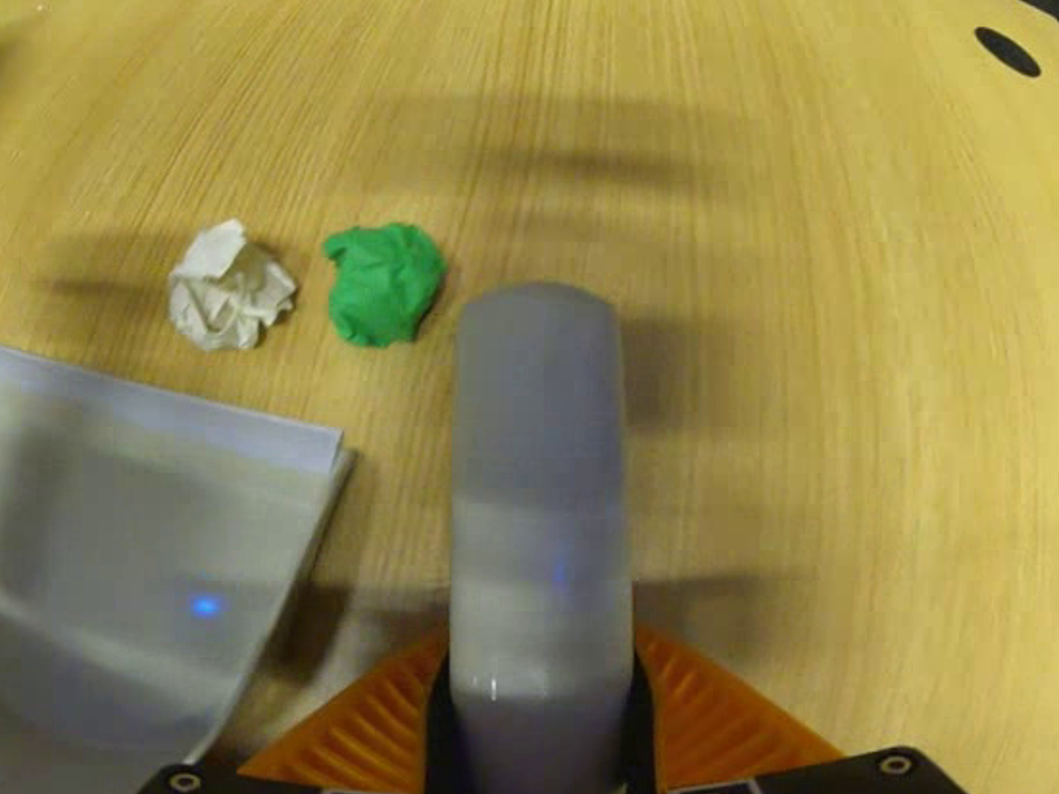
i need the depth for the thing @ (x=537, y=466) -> 114 mm.
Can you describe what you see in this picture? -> Your gripper holds a smooth, rounded grey object over a wooden table, with a white and a green crumpled wad ahead and a grey dustpan at the left.
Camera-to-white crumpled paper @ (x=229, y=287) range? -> 167 mm.
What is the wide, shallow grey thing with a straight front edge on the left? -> It looks like a dustpan.
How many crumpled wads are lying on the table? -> Two wads
